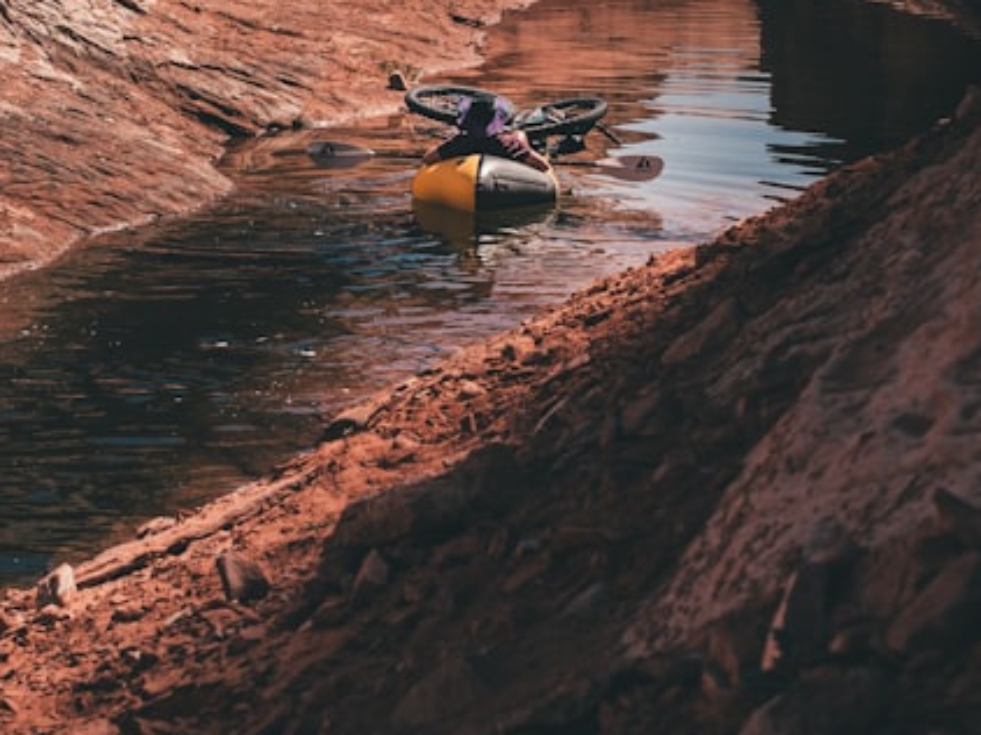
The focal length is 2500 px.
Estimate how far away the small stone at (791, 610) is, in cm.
512.5
